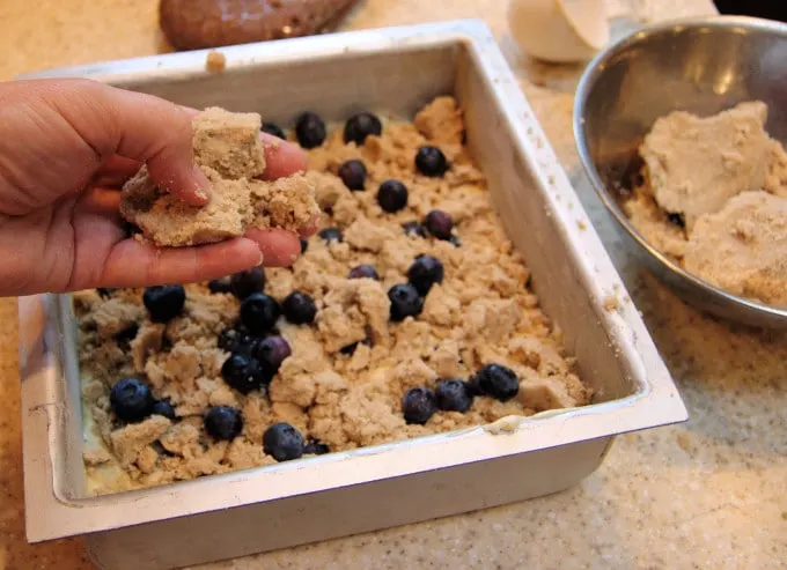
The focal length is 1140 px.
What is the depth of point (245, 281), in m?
0.430
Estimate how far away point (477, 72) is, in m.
0.480
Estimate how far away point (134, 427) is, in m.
0.386
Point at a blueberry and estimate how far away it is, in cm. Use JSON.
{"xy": [244, 374], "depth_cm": 40.4}
